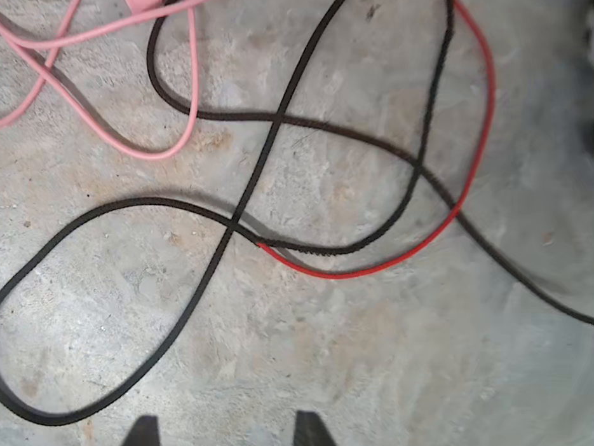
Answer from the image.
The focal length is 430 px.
What's the z-distance of pixel column 281, row 247 from the camera? -> 271 mm.
How long would a straight line from the red stretch located at column 491, row 100 to pixel column 376, row 261 be? -> 118 mm.
Estimate the real-world distance between pixel column 163, row 128 and pixel column 314, row 157. -> 93 mm.
does pixel column 163, row 128 exceed 530 mm in distance from the camera -> Nope.
Is it more than 450 mm from the camera to the red stretch located at column 491, row 100? -> Nope.
Work out how far pixel column 61, row 425 is from the camera's viewpoint. -> 253 mm.
Pixel column 392, row 220 to pixel column 281, row 247, how far? -> 71 mm.
Estimate the camera's range to pixel column 222, row 324. -> 268 mm.
